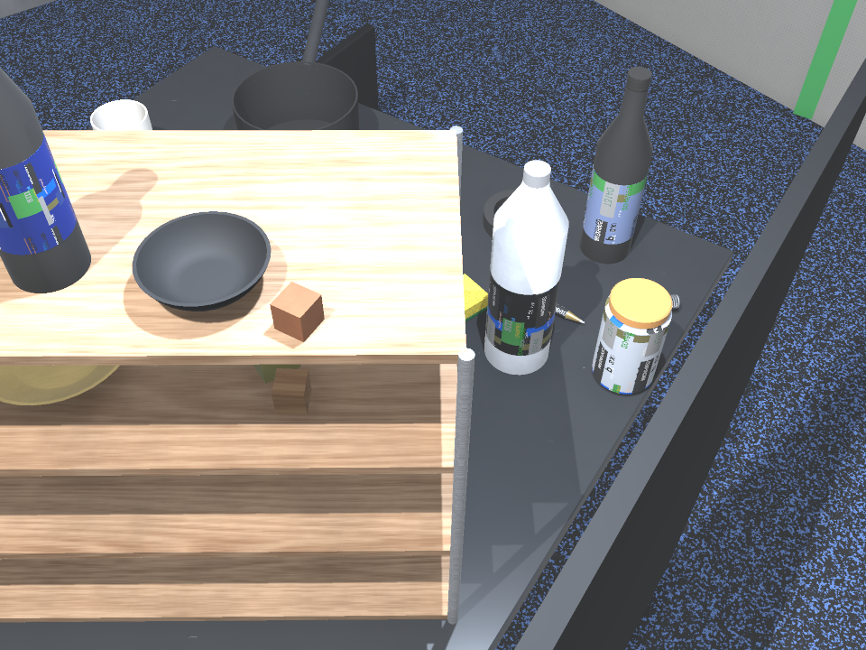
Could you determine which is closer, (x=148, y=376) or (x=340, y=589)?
(x=148, y=376)

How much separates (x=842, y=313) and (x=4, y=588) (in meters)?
2.30

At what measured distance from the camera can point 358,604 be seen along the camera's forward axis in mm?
962

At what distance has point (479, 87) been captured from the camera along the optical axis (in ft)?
10.81

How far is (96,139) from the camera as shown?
0.79 m

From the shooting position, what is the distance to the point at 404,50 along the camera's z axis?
346.1cm

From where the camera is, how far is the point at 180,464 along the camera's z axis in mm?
737

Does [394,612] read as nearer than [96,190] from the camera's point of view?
No

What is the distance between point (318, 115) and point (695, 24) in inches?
90.91

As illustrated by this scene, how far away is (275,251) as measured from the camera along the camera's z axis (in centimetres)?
69.7

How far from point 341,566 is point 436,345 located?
17.76 inches

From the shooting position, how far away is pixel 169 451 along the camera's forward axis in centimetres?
74.6

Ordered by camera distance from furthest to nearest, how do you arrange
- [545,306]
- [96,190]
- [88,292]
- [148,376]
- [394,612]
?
[545,306] → [394,612] → [148,376] → [96,190] → [88,292]

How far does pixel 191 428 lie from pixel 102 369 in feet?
0.34

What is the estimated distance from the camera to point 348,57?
8.253 ft

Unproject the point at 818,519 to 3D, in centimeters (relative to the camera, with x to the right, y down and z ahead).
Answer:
(91.3, 46.0, 210.4)

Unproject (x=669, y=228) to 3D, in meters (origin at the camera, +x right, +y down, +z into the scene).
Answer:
(0.368, -0.149, 1.381)

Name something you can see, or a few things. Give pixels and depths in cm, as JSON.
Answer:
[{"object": "jar", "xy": [631, 335], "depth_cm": 107.5}]
